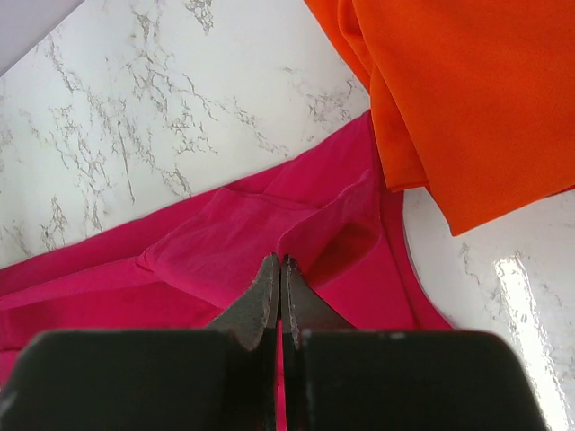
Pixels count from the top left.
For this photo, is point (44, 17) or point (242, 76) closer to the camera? point (242, 76)
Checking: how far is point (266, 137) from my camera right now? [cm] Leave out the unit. 31.4
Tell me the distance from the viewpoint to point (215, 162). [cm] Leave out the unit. 34.1
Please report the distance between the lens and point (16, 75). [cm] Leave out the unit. 51.5
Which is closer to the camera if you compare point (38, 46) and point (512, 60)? point (512, 60)
